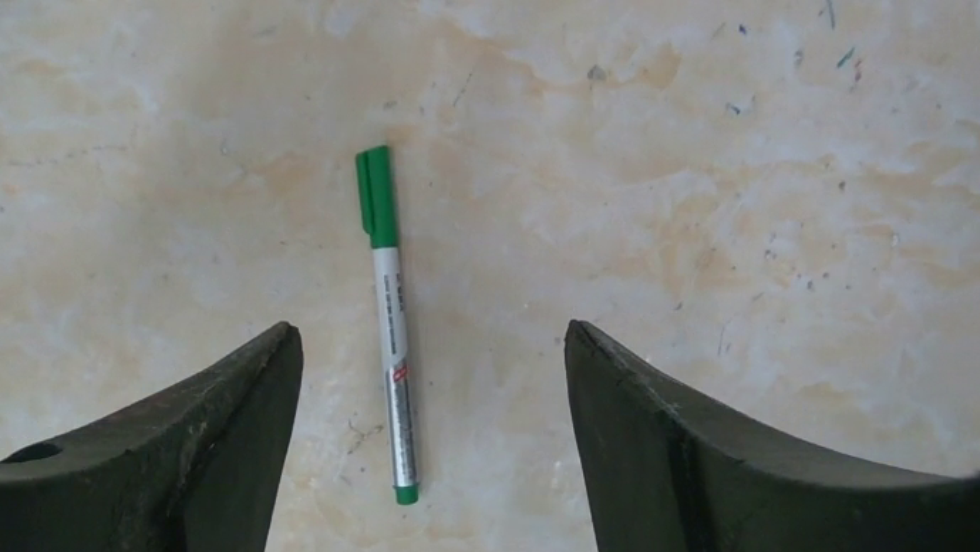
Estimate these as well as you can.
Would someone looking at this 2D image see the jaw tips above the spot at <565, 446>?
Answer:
Yes
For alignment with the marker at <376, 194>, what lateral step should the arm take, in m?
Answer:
0.025 metres to the left
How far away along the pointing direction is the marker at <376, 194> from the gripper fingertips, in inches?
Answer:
Approx. 3.7 inches
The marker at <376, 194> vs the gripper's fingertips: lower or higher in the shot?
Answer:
Higher
